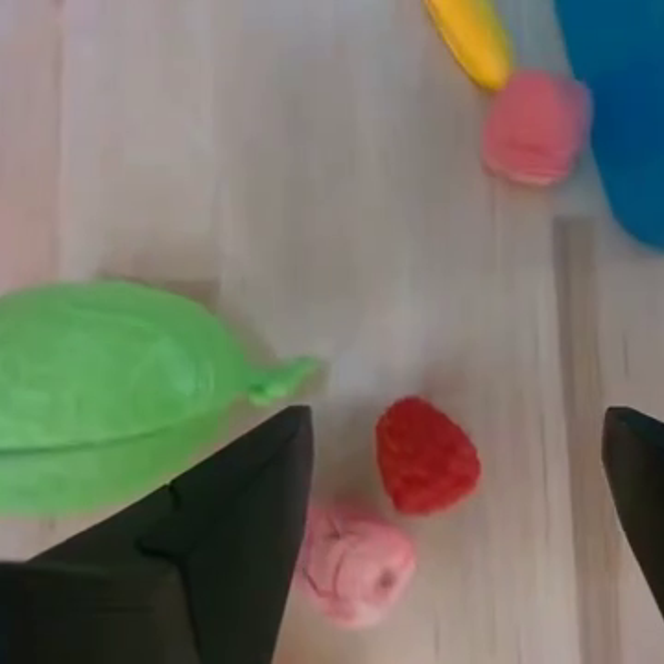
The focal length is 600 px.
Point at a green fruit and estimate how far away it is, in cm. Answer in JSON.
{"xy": [72, 391], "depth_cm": 10.9}
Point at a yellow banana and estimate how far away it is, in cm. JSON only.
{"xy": [471, 39], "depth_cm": 15.4}
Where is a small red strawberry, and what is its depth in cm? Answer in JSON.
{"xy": [425, 454], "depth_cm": 13.7}
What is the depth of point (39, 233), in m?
0.160
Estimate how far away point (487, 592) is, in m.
0.149
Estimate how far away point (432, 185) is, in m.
0.161
